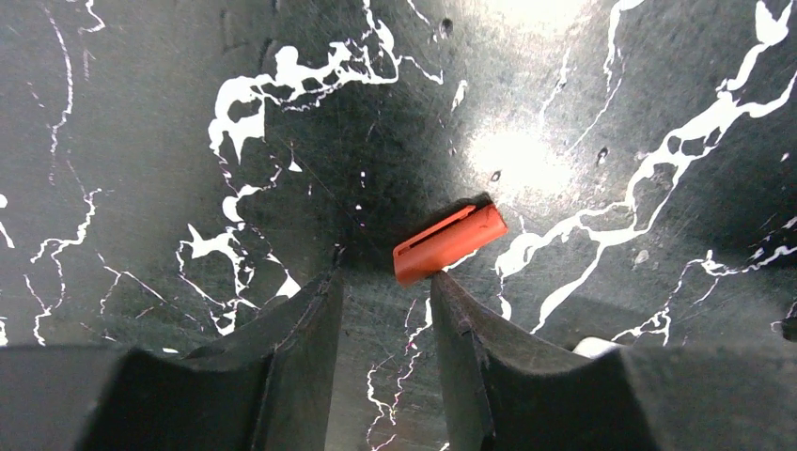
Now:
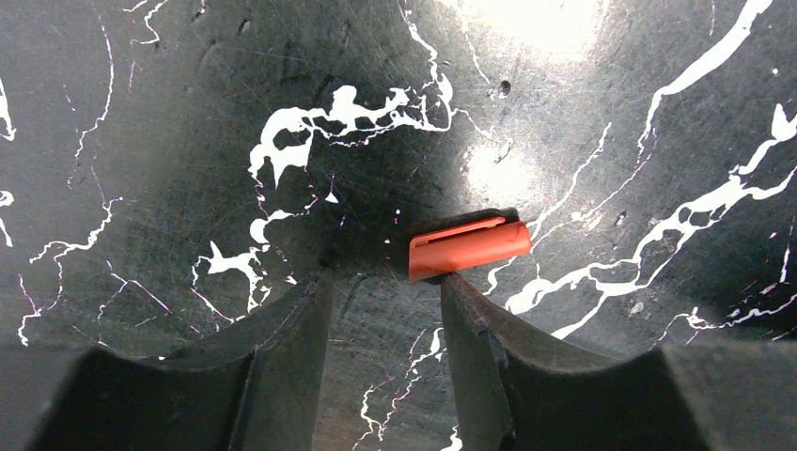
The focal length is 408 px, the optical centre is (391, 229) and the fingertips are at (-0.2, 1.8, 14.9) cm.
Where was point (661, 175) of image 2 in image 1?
[637, 101]
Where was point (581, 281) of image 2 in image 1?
[572, 232]
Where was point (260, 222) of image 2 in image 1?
[231, 199]
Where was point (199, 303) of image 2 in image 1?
[190, 289]
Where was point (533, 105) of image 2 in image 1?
[480, 41]
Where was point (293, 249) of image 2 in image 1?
[268, 225]
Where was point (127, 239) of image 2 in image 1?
[112, 230]
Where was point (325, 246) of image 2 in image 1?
[298, 219]
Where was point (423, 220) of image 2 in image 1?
[390, 180]
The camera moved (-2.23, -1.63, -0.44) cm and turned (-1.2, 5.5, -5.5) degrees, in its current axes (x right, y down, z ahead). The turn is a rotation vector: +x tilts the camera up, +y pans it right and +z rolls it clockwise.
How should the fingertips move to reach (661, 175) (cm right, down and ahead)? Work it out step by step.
In image 1: (637, 101)
Lens distortion: small
Corrected for the turn = (637, 101) rotated by (1.2, -5.5, 5.5) degrees = (598, 120)
Shift in x = 598 - 661 = -63 px
Pixels from centre = 598 - 391 = 207 px
Depth = (focal length · move right - pixels from centre · move ahead) / shift = (408 · (-2.23) - 207 · (-0.44)) / (-63) = (-909.84 - (-91.08)) / (-63) = -818.76 / (-63) = 13.0 cm
Right of the camera = (x - centre x) · depth / focal length = (661 - 391) · 13.0 / 408 = 8.6 cm
Down from the camera = (y - centre y) · depth / focal length = (175 - 229) · 13.0 / 408 = -1.7 cm
From the fingertips = (right, down, depth) - fingertips = (8.6, -1.7, 13.0) - (-0.2, 1.8, 14.9) = (8.8, -3.5, -1.9) cm
Between the fingers? no
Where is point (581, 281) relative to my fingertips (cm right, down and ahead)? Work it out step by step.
In image 1: (572, 232)
Lens distortion: small
Corrected for the turn = (572, 232) rotated by (1.2, -5.5, 5.5) degrees = (526, 238)
Shift in x = 526 - 581 = -55 px
Pixels from centre = 526 - 391 = 135 px
Depth = (focal length · move right - pixels from centre · move ahead) / shift = (408 · (-2.23) - 135 · (-0.44)) / (-55) = (-909.84 - (-59.4)) / (-55) = -850.44 / (-55) = 15.5 cm
Right of the camera = (x - centre x) · depth / focal length = (581 - 391) · 15.5 / 408 = 7.2 cm
Down from the camera = (y - centre y) · depth / focal length = (281 - 229) · 15.5 / 408 = 2.0 cm
From the fingertips = (right, down, depth) - fingertips = (7.2, 2.0, 15.5) - (-0.2, 1.8, 14.9) = (7.4, 0.2, 0.6) cm
Between the fingers? no
